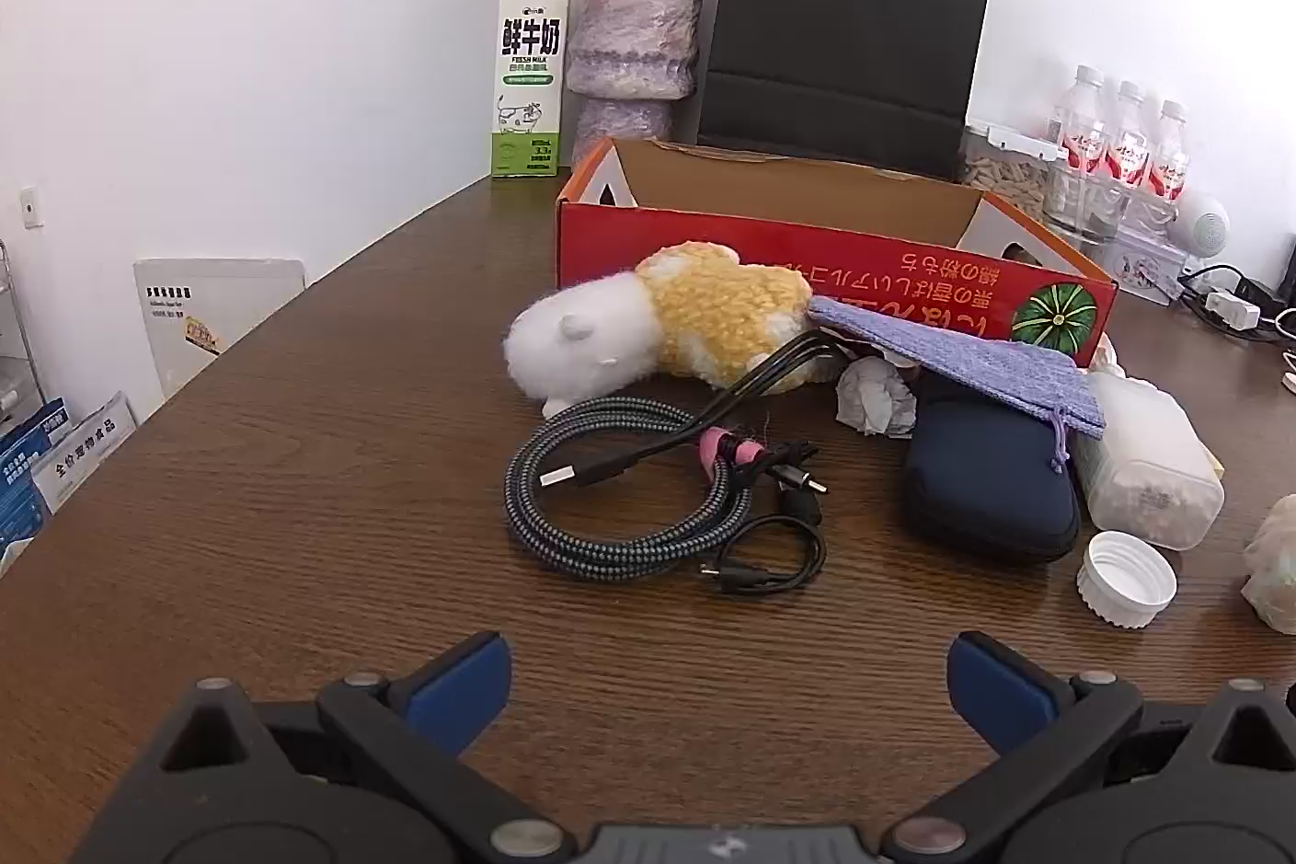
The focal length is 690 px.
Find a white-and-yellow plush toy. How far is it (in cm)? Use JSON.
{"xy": [663, 320], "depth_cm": 28.6}
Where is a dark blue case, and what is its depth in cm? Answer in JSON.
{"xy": [991, 478], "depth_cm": 24.1}
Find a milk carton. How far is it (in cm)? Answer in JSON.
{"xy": [528, 84], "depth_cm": 59.6}
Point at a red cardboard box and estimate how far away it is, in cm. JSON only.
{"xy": [828, 266], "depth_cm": 34.2}
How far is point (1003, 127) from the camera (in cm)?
66.5
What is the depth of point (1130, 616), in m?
0.218
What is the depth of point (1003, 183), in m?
0.606
